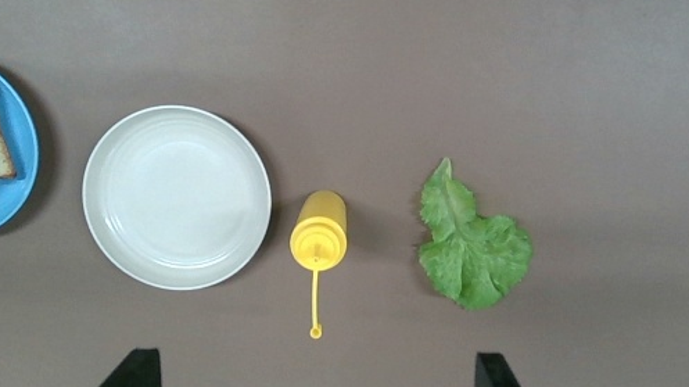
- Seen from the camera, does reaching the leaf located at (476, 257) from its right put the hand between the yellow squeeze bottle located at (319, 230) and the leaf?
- No.
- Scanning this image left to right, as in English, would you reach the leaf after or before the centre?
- After.
